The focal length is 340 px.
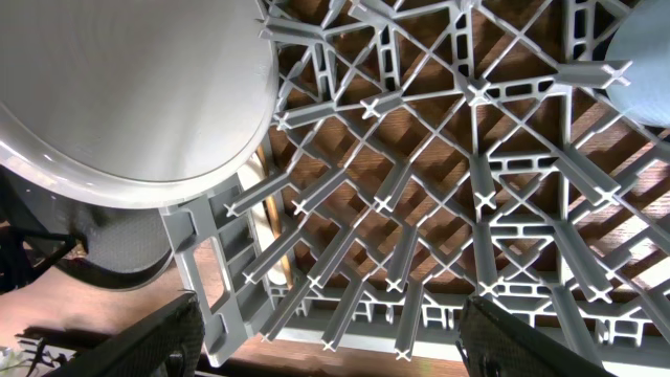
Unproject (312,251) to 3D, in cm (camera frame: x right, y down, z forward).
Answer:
(-1.8, 6.0, 31.5)

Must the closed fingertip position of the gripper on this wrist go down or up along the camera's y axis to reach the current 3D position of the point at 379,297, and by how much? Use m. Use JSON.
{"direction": "down", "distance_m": 0.068}

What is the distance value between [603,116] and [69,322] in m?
0.738

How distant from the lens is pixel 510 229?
10.02 inches

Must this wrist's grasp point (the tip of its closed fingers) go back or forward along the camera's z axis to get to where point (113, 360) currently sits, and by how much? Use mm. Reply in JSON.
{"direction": "back", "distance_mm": 37}

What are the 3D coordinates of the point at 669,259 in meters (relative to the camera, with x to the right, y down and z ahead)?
(0.232, 0.049, 0.232)

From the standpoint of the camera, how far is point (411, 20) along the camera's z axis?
234 millimetres

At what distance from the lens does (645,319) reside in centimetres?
24.2

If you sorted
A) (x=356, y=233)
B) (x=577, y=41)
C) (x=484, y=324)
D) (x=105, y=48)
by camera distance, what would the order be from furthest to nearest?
(x=356, y=233) → (x=577, y=41) → (x=105, y=48) → (x=484, y=324)

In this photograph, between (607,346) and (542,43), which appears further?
(607,346)

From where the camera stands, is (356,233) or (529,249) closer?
(529,249)

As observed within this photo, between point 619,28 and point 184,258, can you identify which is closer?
point 619,28

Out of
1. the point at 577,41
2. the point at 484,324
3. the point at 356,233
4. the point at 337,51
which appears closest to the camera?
the point at 484,324

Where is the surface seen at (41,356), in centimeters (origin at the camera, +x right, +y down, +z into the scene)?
(-48.7, 28.4, 56.5)

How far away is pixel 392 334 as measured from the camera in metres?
0.313

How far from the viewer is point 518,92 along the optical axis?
0.224 meters

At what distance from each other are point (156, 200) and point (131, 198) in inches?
0.55

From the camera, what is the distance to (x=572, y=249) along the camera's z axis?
0.692 feet

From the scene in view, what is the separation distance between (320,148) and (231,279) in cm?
14.4

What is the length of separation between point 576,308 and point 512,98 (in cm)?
15.2

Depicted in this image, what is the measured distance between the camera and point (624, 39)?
18.2cm

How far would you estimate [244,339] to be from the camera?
316 millimetres

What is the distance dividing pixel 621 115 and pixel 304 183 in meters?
0.232

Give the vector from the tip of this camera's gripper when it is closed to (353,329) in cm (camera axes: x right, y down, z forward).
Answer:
(2.1, 10.2, 23.3)

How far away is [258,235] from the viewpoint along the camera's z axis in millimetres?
323

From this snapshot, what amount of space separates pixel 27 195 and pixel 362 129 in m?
0.492

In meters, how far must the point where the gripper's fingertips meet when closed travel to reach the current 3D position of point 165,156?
0.144
